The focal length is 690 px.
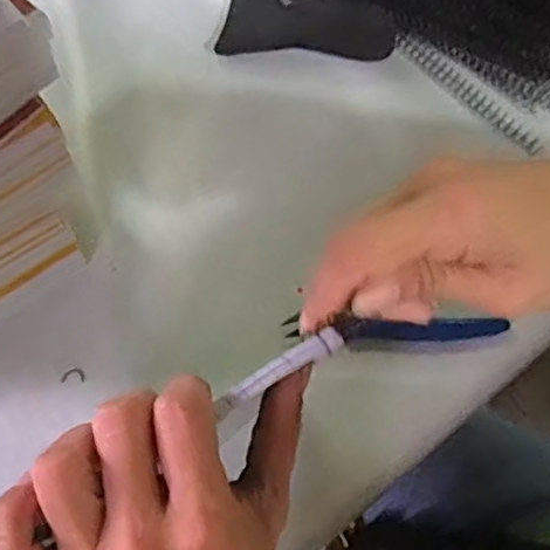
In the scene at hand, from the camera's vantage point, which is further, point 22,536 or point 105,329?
point 105,329

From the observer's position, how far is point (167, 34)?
48.8 cm

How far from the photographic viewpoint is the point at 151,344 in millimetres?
396

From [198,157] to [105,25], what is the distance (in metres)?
0.131

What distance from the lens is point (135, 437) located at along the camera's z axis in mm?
222

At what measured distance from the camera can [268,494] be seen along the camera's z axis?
0.253 m

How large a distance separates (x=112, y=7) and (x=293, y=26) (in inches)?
5.18

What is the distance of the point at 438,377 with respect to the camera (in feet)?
1.297

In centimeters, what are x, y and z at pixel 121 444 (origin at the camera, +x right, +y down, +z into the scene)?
(-4.9, 5.4, 21.9)

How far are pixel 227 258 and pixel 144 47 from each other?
175mm

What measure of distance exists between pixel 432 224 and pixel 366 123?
0.747 ft

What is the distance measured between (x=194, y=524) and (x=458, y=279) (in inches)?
4.79

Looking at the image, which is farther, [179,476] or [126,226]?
[126,226]

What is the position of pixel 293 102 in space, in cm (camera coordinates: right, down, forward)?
(1.2, -11.4, 45.9)

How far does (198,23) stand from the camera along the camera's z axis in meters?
0.490

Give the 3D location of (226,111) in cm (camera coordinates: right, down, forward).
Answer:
(-3.2, -10.8, 46.0)

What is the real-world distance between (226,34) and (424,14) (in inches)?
5.36

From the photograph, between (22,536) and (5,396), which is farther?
(5,396)

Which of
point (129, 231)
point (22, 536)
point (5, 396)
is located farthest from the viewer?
point (129, 231)

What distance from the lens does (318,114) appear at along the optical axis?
17.80 inches

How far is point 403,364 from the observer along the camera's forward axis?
392 millimetres

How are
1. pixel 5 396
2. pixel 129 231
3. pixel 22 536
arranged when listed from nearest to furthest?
pixel 22 536, pixel 5 396, pixel 129 231

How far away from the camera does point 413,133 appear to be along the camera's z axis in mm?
439
